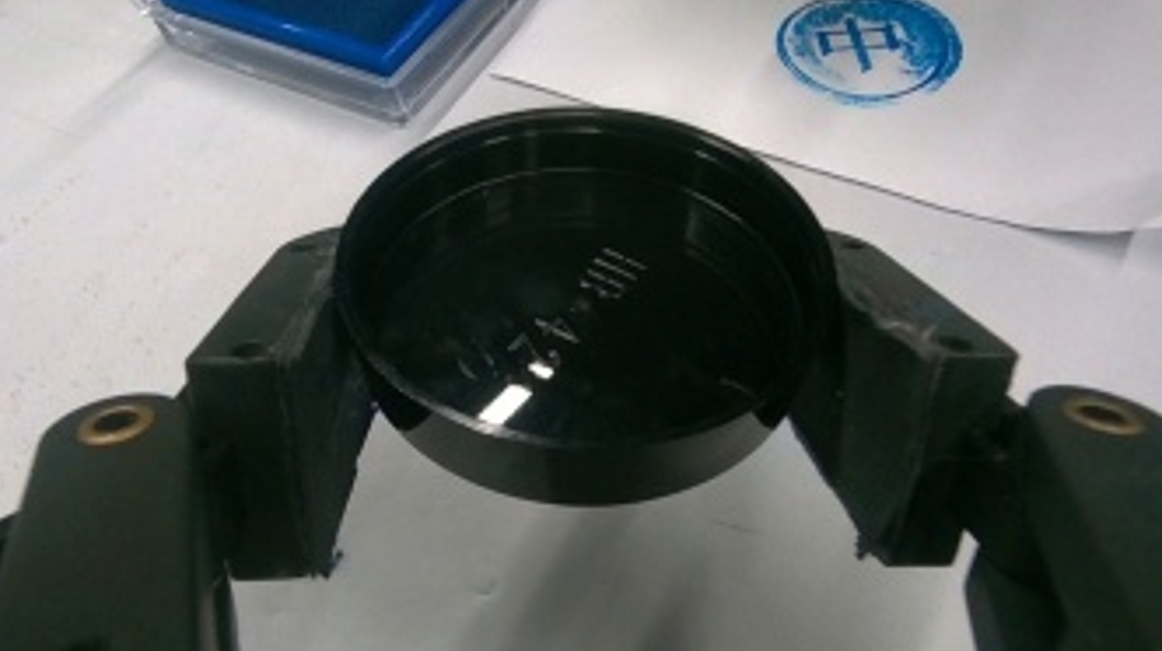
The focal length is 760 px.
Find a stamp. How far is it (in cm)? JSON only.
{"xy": [869, 43], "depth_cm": 18.8}
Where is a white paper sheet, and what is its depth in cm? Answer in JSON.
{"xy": [1030, 145], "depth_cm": 16.5}
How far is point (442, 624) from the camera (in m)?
0.13
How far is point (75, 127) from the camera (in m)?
0.21
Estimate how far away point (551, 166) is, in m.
0.09
